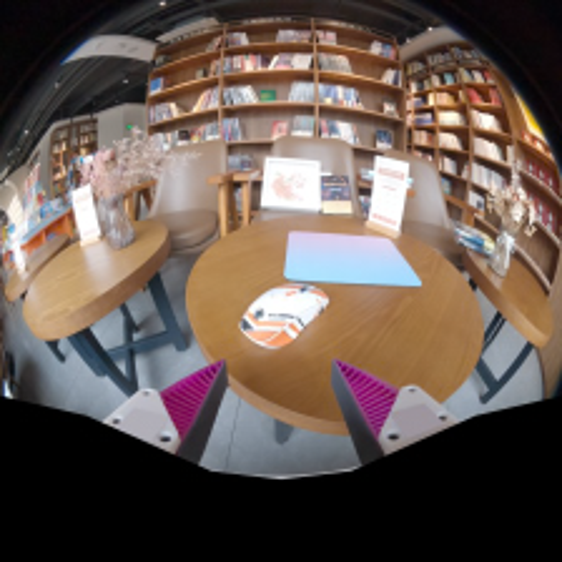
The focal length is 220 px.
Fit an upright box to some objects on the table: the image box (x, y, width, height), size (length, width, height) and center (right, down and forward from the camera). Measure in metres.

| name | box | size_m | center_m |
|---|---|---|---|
| white orange computer mouse | [238, 284, 91, 65] | [0.109, 0.055, 0.036] | [0.007, 0.040, 0.271] |

